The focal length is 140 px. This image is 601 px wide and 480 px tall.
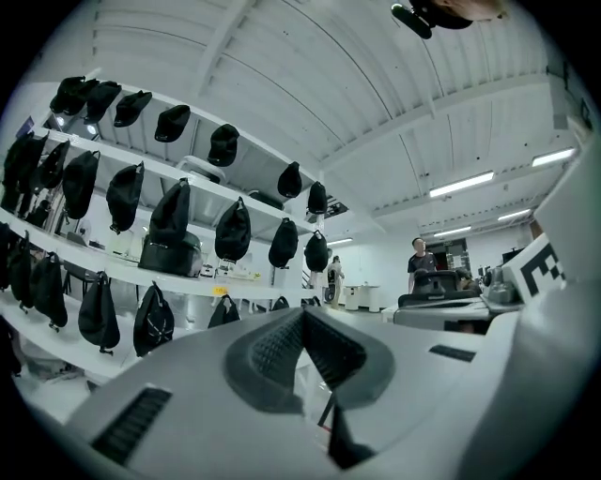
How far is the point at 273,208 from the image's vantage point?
754 mm

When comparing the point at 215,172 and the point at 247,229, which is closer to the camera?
the point at 247,229

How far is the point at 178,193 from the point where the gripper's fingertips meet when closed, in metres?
0.584

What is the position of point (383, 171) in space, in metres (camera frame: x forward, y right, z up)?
(2.141, 1.426, 1.180)

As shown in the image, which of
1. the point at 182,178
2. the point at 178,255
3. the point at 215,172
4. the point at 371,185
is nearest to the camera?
the point at 182,178

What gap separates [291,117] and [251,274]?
3.326 metres

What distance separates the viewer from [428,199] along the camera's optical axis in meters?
2.456

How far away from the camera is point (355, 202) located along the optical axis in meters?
2.959

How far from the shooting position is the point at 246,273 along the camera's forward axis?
11.187 ft

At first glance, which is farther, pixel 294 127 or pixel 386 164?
pixel 386 164

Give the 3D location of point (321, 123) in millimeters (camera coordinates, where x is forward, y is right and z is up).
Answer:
(1514, 250, 1485)

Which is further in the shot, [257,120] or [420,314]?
[257,120]

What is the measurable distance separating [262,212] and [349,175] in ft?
7.235

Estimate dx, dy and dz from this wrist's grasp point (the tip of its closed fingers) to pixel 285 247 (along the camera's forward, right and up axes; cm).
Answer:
(55.3, -8.5, 1.1)

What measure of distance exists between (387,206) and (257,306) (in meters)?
4.137

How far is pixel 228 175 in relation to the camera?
103.7 cm

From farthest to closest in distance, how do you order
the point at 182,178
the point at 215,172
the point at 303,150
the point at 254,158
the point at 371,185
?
the point at 371,185
the point at 303,150
the point at 254,158
the point at 215,172
the point at 182,178

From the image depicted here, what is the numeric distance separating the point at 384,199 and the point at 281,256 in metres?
3.172

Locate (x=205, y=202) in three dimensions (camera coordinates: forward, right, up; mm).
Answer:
(638, -504, 188)

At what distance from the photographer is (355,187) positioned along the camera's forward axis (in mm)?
2682

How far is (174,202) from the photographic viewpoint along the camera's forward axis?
1.259 ft

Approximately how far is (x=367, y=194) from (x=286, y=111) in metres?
2.269

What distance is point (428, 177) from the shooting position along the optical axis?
2.023 metres

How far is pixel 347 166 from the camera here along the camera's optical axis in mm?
2152

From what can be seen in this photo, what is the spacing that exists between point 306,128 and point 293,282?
75.41 inches

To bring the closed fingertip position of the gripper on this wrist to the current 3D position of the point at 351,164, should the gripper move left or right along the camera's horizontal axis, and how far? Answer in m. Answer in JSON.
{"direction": "right", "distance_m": 0.809}

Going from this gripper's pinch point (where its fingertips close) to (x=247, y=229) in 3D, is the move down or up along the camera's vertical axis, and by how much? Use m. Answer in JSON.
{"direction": "up", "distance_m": 0.092}
